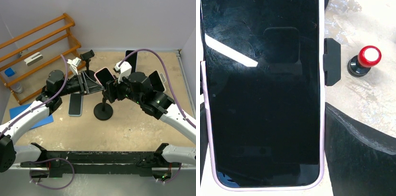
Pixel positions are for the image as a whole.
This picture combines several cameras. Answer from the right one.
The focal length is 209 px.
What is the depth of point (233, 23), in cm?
12.2
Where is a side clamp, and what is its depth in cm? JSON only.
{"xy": [332, 62], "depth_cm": 12.2}
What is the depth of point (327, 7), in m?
0.450
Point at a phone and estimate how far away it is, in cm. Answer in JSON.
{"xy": [262, 76], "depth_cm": 12.6}
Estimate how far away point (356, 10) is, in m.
0.442
